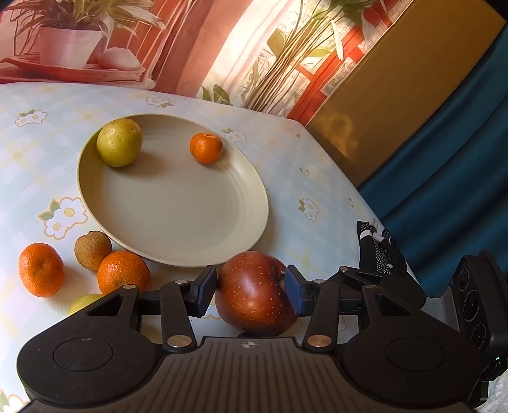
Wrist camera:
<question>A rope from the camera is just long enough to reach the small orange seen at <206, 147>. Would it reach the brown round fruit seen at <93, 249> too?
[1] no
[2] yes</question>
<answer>[2] yes</answer>
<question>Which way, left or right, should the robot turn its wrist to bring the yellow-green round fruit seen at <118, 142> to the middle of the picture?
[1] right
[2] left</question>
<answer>[2] left</answer>
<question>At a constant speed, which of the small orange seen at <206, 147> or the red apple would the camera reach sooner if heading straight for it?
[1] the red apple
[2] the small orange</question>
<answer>[1] the red apple</answer>
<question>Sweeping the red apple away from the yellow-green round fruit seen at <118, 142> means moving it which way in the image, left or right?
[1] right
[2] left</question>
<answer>[1] right</answer>
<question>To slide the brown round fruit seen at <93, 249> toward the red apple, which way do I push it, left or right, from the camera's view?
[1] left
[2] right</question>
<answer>[2] right</answer>
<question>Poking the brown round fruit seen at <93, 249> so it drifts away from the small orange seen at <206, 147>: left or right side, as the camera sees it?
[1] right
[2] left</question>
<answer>[1] right</answer>
